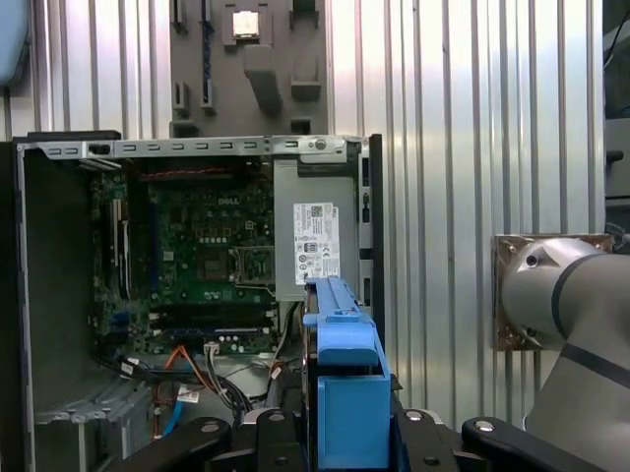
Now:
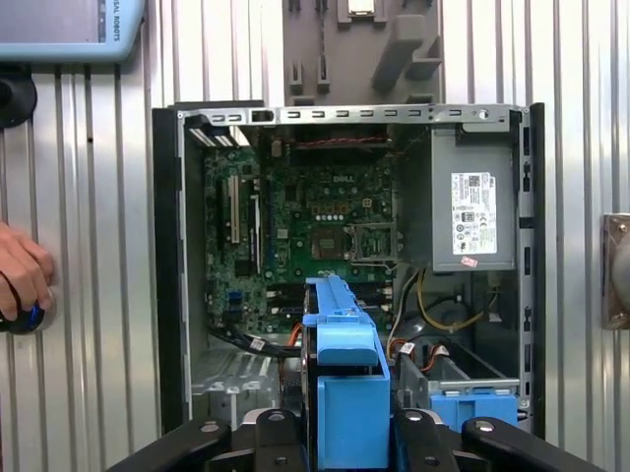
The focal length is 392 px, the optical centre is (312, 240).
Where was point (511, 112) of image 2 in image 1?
[349, 143]
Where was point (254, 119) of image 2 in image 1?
[91, 152]
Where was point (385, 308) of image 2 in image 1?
[266, 331]
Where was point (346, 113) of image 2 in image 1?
[182, 146]
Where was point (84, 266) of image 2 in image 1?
out of view
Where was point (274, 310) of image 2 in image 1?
[156, 332]
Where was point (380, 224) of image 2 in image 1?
[263, 247]
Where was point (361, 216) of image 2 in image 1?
[246, 239]
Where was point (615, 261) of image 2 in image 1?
[504, 281]
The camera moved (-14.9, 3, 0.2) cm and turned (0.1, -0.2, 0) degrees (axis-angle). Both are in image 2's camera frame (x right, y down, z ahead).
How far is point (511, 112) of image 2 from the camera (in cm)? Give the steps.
Match in image 1: (349, 143)
Lens distortion: small
Corrected for the turn = (349, 143) rotated by (-0.1, 0.2, 0) degrees = (350, 144)
Parallax in x = 350 - 511 = -161 px
Pixels from centre = 350 - 312 = 38 px
Depth = (focal length * move right - pixels from centre * move ahead) / parallax = (392 * (-14.9) - 38 * 0.2) / (-161) = (-5840.8 - 7.6) / (-161) = -5848.4 / (-161) = 36.3 cm
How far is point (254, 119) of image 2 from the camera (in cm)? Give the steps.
Match in image 1: (91, 152)
Lens distortion: small
Corrected for the turn = (91, 152) rotated by (-0.1, 0.2, 0) degrees = (93, 153)
Parallax in x = 93 - 254 = -161 px
Pixels from centre = 93 - 312 = -219 px
Depth = (focal length * move right - pixels from centre * move ahead) / parallax = (392 * (-14.9) - (-219) * 0.2) / (-161) = (-5840.8 - (-43.8)) / (-161) = -5797 / (-161) = 36.0 cm
